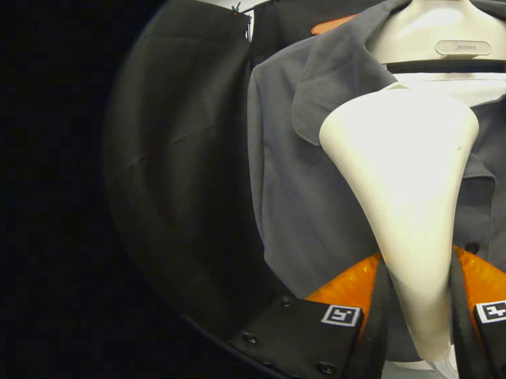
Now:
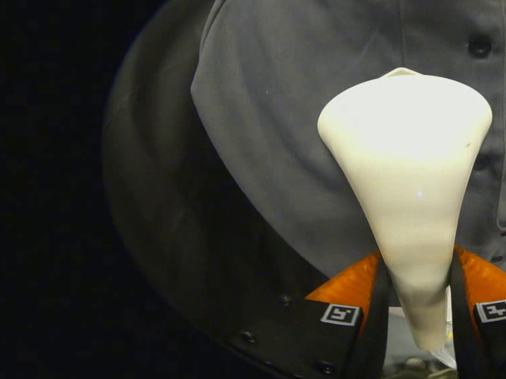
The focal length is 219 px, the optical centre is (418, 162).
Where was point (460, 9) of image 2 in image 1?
[463, 223]
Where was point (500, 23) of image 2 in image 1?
[489, 225]
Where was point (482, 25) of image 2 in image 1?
[477, 230]
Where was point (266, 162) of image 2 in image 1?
hidden
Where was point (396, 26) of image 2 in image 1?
hidden
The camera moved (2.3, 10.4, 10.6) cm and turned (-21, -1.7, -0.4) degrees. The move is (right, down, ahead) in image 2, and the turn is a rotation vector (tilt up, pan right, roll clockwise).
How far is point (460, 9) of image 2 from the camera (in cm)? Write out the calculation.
Match in image 1: (463, 223)
Lens distortion: too large to triangulate
Depth ≈ 10.4 cm
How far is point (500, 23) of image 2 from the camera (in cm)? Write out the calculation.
Match in image 1: (489, 225)
Lens distortion: too large to triangulate
Depth ≈ 11.2 cm
